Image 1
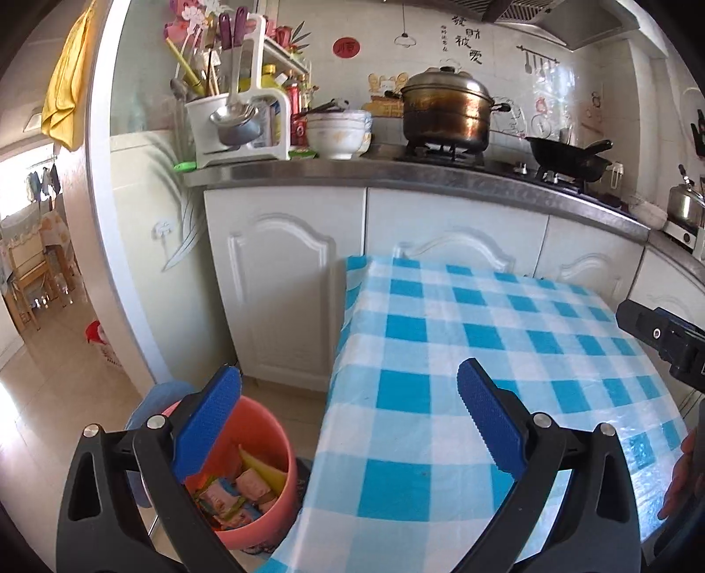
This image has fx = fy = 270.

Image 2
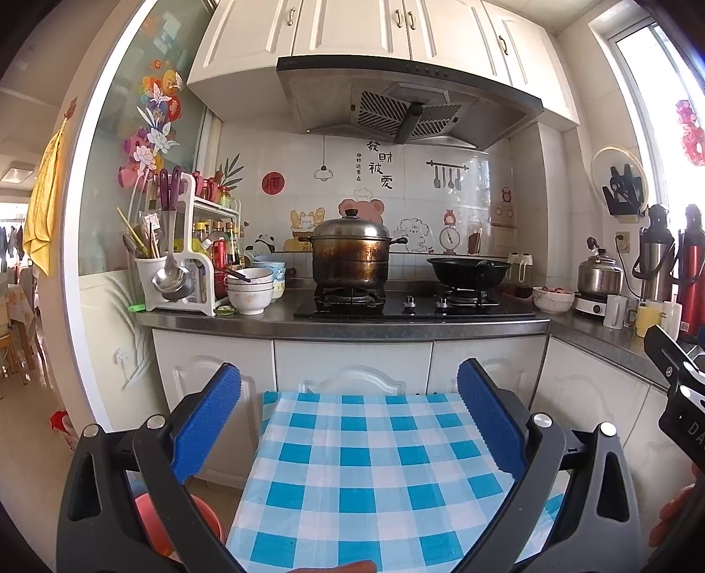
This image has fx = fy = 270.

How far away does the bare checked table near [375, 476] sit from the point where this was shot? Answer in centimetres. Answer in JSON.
{"estimate_cm": 38.7}
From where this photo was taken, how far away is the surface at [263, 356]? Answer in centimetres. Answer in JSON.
{"estimate_cm": 66.6}
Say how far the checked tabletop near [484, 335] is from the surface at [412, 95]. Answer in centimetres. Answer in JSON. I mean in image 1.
{"estimate_cm": 60.9}
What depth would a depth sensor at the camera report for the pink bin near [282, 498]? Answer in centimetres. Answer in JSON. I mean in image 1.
{"estimate_cm": 21.5}
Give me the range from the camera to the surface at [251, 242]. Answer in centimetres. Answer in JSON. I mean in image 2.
{"estimate_cm": 114.3}
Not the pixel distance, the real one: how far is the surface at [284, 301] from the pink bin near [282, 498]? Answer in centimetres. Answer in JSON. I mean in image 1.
{"estimate_cm": 51.2}
